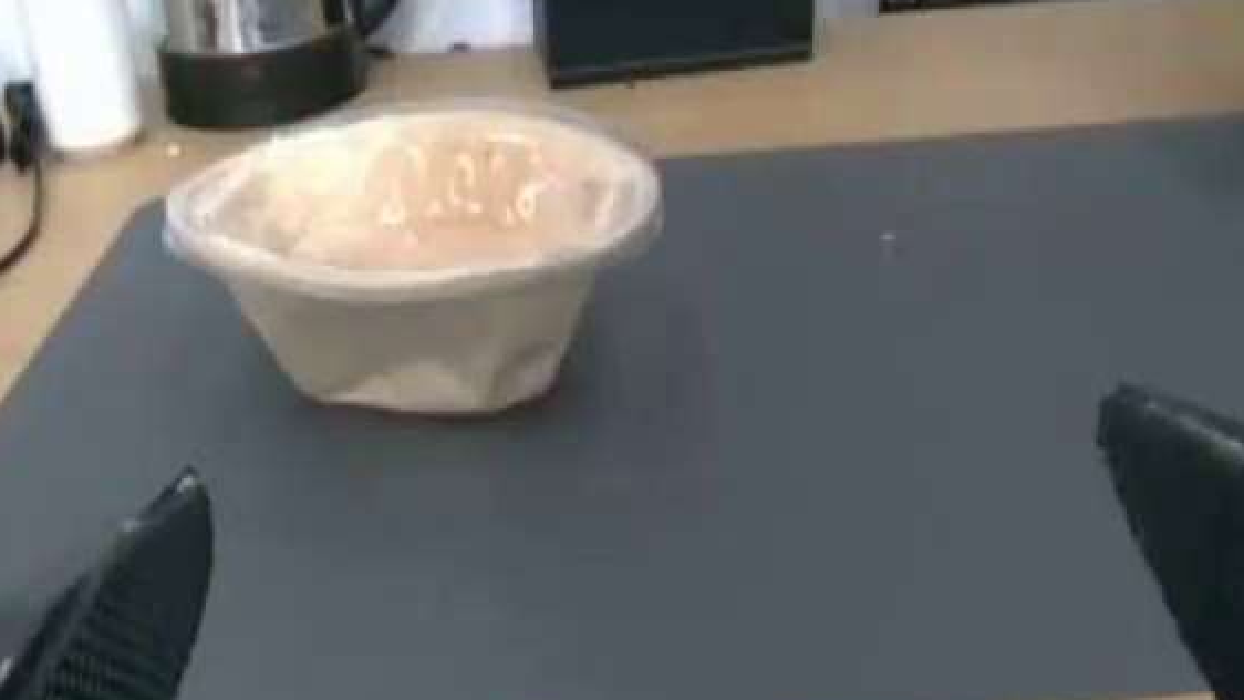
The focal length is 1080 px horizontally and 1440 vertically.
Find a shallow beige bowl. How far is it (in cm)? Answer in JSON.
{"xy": [468, 191], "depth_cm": 48.7}
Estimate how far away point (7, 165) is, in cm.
72.6
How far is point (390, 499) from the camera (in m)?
0.390
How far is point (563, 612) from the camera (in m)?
0.339
